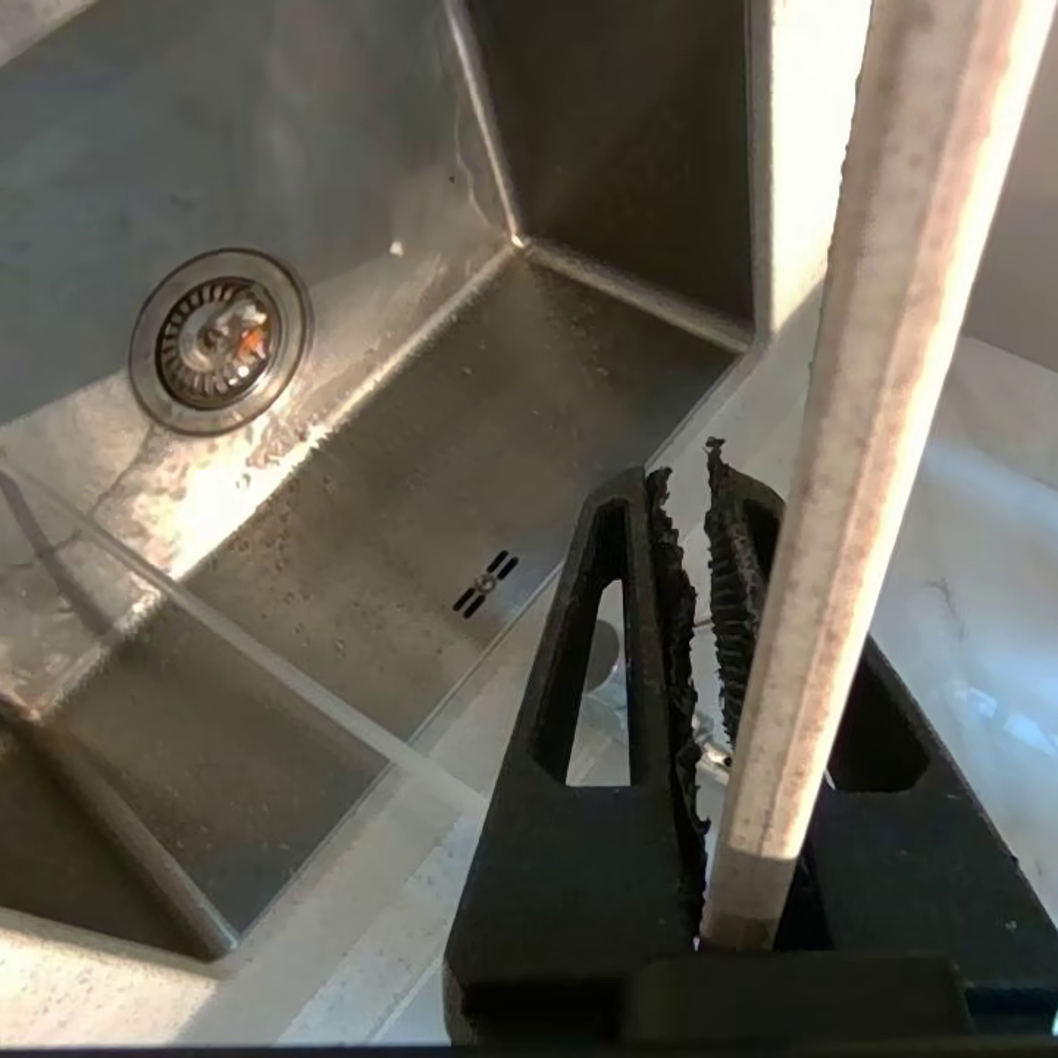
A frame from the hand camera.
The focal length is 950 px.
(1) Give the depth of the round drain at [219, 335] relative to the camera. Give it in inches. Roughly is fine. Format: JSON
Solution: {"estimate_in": 22}
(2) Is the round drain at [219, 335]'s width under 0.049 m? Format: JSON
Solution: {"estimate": false}
